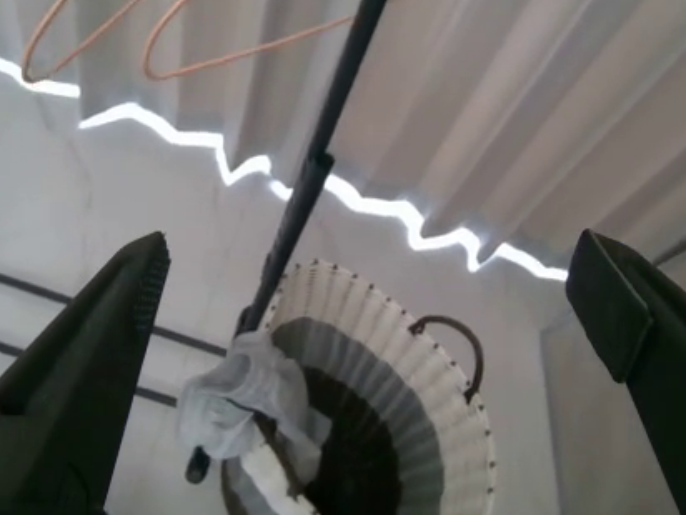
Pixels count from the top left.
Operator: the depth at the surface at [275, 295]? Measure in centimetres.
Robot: Roughly 83.7 cm from the viewpoint.
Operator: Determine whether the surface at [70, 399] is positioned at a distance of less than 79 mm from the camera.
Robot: no
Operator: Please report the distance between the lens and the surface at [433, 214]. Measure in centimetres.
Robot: I'd estimate 150.8 cm.
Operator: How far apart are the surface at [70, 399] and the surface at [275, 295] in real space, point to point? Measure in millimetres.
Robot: It's about 711 mm.
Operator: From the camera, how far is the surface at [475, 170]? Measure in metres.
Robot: Roughly 1.376 m.
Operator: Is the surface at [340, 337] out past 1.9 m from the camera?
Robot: no
